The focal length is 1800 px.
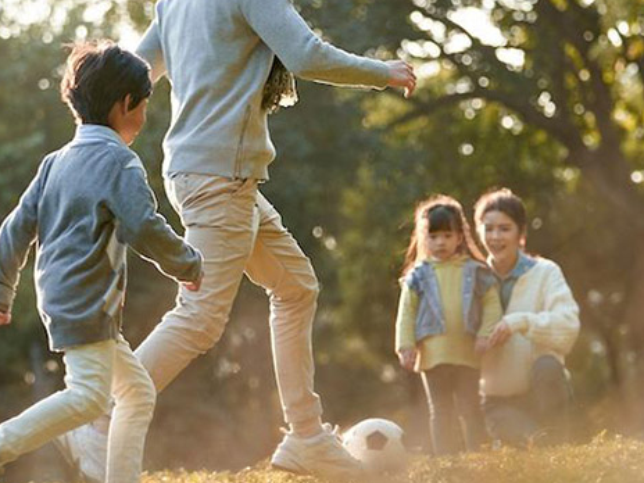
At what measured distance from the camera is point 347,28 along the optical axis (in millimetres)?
26387

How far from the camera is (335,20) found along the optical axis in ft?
86.9

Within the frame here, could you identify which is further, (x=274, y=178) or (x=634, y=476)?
(x=274, y=178)

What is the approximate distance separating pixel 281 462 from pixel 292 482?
0.12m

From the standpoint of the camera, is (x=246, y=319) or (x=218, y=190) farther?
(x=246, y=319)

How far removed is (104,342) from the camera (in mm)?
6197

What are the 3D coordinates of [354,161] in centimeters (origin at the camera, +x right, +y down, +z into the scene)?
(55, -136, 3046)

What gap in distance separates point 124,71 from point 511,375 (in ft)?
13.4

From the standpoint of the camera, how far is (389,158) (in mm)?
30073

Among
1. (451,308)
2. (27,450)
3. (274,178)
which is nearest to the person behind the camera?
(27,450)

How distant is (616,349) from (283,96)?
28940 mm

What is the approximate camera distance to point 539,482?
219 inches

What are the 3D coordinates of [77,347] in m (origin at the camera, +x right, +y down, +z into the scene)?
(-0.84, 0.36, 6.16)

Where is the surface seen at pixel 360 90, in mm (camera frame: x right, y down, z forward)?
(625, -2465, 29333)

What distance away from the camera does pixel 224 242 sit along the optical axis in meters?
6.86

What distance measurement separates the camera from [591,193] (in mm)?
33927

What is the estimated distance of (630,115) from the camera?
33.2 m

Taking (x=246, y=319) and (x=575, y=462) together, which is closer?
(x=575, y=462)

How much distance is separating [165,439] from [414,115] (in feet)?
24.2

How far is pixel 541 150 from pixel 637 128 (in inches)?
78.4

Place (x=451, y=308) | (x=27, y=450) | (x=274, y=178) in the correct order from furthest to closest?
(x=274, y=178), (x=451, y=308), (x=27, y=450)

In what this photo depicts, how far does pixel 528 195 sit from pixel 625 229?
6.60 ft

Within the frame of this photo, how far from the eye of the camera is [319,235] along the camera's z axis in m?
32.8
